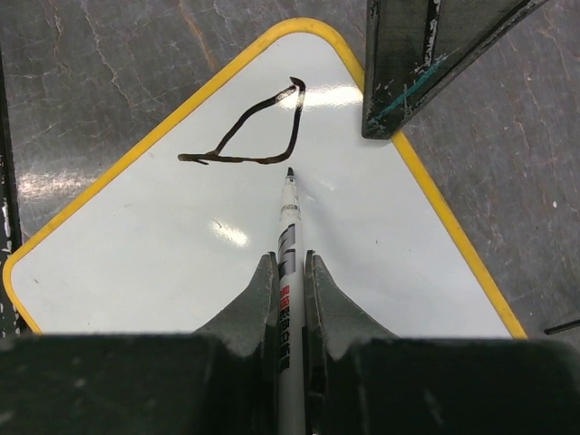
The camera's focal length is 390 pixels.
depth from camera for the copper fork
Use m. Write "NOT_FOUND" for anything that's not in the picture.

NOT_FOUND

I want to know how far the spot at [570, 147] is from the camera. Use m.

0.479 m.

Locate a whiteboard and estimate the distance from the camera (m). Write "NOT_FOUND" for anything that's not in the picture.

[189, 254], 0.222 m

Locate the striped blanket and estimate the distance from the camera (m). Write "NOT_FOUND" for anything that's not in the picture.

NOT_FOUND

